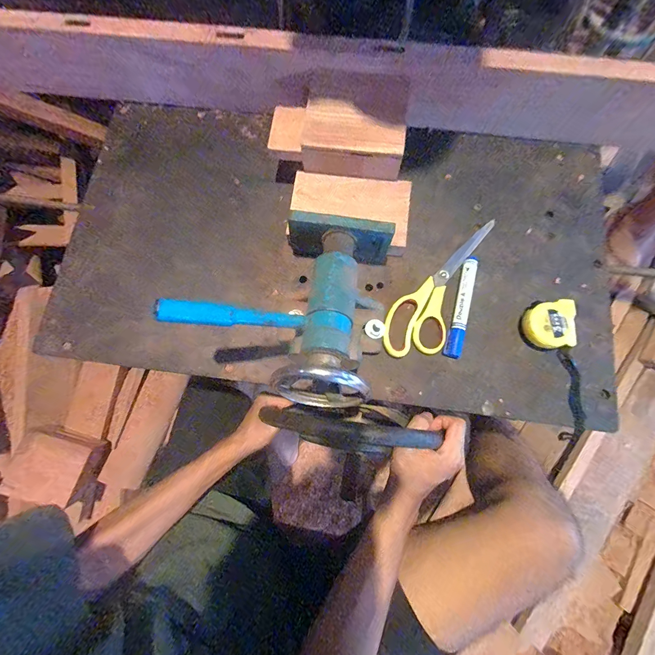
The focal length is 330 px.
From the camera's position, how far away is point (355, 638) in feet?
1.132

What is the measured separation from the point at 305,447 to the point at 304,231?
79.8 centimetres

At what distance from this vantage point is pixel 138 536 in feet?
1.348

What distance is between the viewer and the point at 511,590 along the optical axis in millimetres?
374

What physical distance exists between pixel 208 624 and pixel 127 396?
65.9cm

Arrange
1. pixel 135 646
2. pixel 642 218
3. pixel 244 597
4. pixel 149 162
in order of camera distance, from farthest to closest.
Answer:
pixel 642 218, pixel 149 162, pixel 244 597, pixel 135 646

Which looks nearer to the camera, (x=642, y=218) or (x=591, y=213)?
(x=591, y=213)

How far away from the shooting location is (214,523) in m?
0.483

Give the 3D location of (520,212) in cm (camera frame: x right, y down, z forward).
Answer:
(27.3, -16.3, 46.3)

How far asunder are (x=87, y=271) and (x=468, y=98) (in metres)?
0.577

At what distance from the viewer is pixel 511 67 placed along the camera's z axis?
1.342ft

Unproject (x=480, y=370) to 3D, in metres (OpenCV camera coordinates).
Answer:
(0.194, 0.055, 0.416)

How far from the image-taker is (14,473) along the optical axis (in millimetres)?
761

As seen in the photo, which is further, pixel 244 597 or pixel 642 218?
pixel 642 218

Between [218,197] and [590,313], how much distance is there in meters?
0.530

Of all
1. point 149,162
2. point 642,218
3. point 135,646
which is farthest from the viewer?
point 642,218

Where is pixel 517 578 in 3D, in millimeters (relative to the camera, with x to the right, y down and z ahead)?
(217, 287, 375)

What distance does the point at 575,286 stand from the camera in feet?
1.409

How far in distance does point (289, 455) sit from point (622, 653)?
3.208 ft

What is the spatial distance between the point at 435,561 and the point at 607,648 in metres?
0.902

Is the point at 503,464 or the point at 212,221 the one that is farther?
the point at 503,464

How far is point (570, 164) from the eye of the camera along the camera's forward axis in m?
0.473

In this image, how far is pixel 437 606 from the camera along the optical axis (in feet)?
1.250
